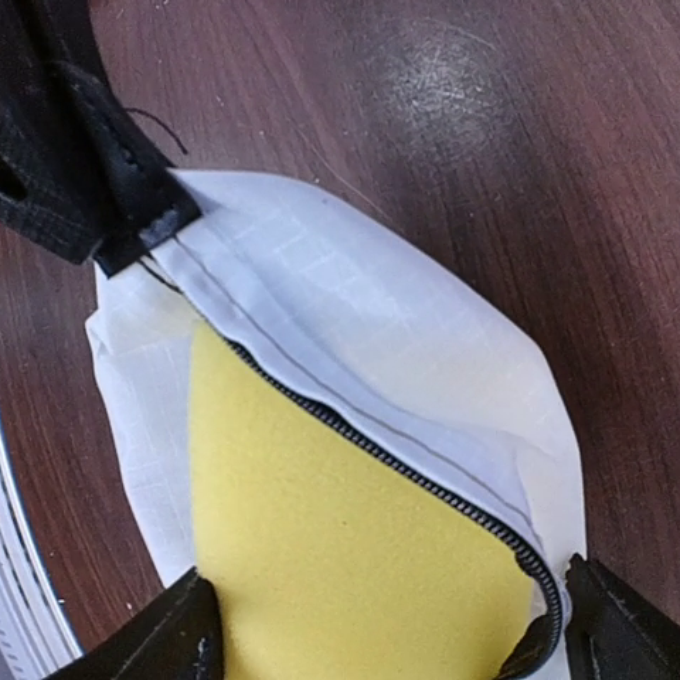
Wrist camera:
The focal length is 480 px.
wrist image vertical delta from the tool axis to the yellow sponge block:
Up: 15mm
the yellow sponge block offset from gripper (L/R):
Left: 9mm
depth to the yellow sponge block:
81mm
